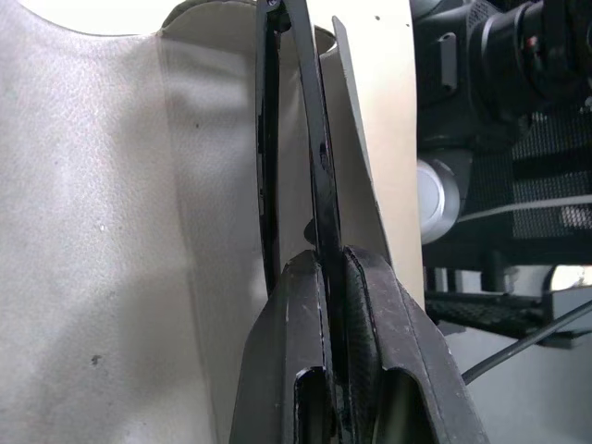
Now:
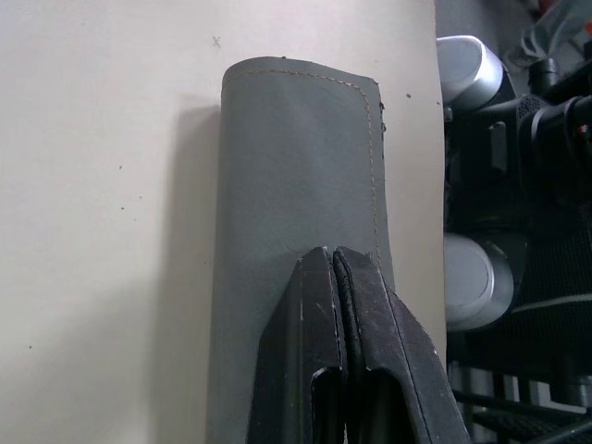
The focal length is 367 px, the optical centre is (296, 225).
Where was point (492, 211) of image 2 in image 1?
[441, 129]
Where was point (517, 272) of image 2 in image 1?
[463, 188]
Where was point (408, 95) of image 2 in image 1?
[377, 17]
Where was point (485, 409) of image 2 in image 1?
hidden
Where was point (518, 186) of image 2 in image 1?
[467, 103]
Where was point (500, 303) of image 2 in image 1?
[448, 219]
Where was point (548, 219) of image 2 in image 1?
[493, 135]
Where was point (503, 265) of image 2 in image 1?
[450, 183]
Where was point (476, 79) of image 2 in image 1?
out of view
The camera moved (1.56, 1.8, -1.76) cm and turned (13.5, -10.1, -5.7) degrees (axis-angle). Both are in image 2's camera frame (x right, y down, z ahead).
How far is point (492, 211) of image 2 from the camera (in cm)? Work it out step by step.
In image 1: (441, 129)
Lens distortion: small
Without the rotation = (441, 129) rotated by (-13.5, 10.1, 5.7) degrees = (522, 232)
Disparity in x = 522 - 492 = 30 px
Pixels from centre = 522 - 296 = 226 px
Depth = (focal length * move right - pixels from centre * move ahead) / disparity = (367 * 1.56 - 226 * (-1.76)) / 30 = (572.52 - (-397.76)) / 30 = 970.28 / 30 = 32.3 cm
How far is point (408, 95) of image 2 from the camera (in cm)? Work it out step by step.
In image 1: (377, 17)
Lens distortion: small
Without the rotation = (377, 17) rotated by (-13.5, 10.1, 5.7) degrees = (453, 123)
Disparity in x = 453 - 408 = 45 px
Pixels from centre = 453 - 296 = 157 px
Depth = (focal length * move right - pixels from centre * move ahead) / disparity = (367 * 1.56 - 157 * (-1.76)) / 45 = (572.52 - (-276.32)) / 45 = 848.84 / 45 = 18.9 cm
